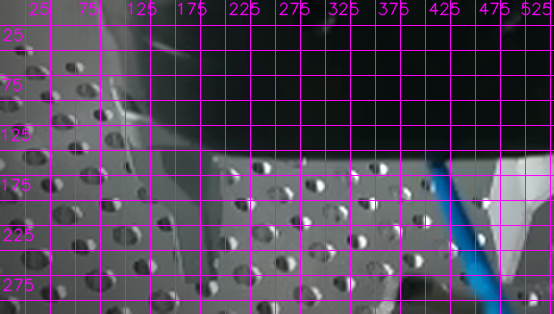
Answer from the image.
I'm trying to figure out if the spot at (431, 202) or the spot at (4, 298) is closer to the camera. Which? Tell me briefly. That would be the spot at (4, 298).
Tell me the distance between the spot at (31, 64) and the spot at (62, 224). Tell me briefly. I get 81 mm.
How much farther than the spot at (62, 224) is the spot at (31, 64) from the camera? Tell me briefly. About 54 mm further away.
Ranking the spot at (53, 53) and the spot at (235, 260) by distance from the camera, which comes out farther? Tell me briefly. It's the spot at (53, 53).
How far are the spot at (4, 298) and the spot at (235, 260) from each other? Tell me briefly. They're about 69 mm apart.
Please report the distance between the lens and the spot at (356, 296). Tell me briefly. It's 261 mm away.
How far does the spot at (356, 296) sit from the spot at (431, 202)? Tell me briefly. Best guess: 57 mm.
